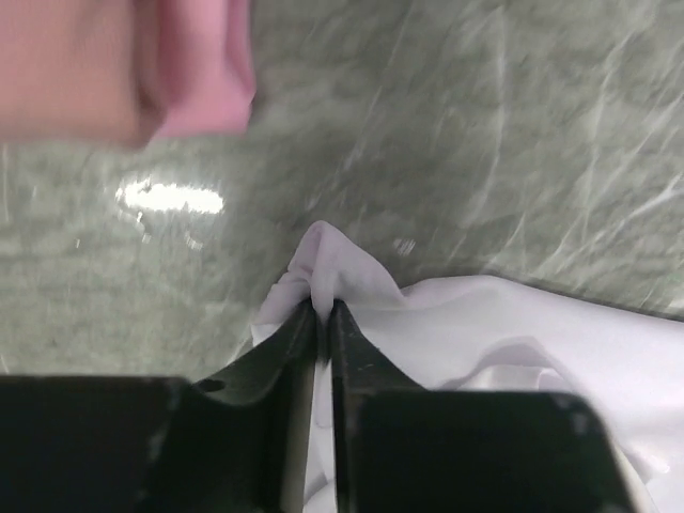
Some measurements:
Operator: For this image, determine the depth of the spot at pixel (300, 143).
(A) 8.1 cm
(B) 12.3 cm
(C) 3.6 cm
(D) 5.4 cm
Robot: (B) 12.3 cm
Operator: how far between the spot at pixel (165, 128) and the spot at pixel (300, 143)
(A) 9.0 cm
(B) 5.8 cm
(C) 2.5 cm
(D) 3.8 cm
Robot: (D) 3.8 cm
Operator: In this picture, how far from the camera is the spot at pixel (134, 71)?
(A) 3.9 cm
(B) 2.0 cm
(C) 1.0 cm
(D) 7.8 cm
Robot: (D) 7.8 cm
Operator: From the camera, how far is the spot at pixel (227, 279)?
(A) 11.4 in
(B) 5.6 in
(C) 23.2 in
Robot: (B) 5.6 in
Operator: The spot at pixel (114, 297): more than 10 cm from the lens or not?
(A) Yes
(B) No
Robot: (A) Yes
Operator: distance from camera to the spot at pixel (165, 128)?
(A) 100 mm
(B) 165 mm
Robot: (A) 100 mm
